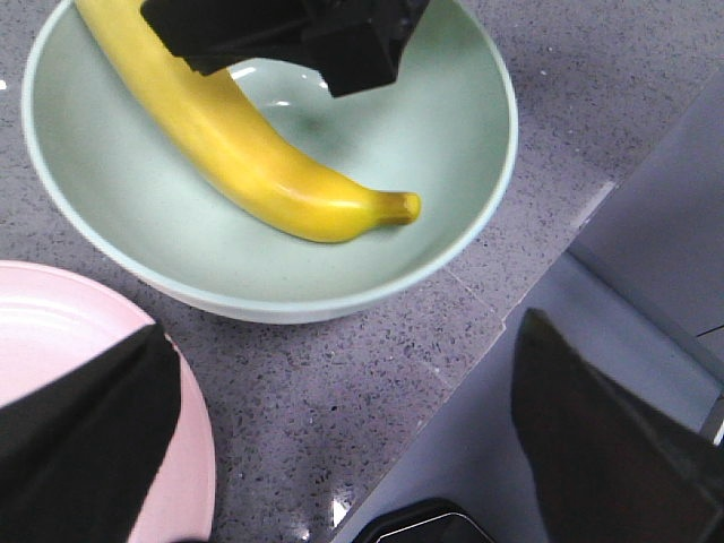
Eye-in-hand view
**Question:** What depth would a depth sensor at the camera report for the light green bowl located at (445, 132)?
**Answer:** 274 mm

